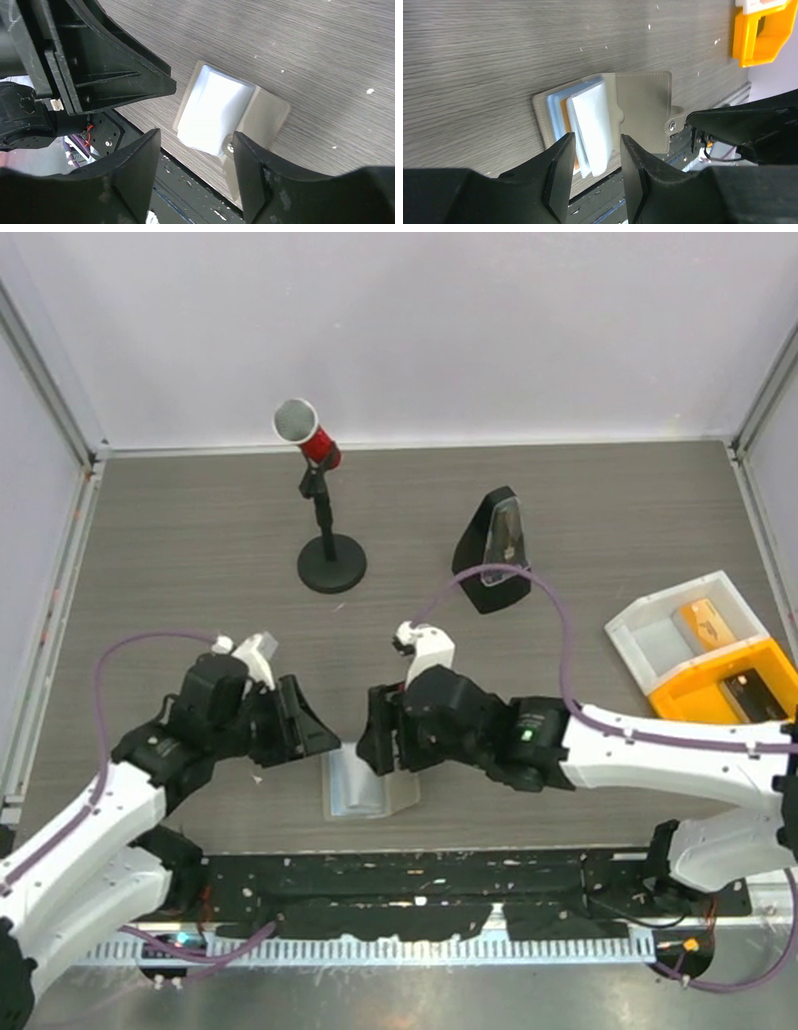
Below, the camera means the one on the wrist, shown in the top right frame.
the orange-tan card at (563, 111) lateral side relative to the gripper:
left
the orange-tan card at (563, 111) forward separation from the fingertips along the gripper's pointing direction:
4.1 cm
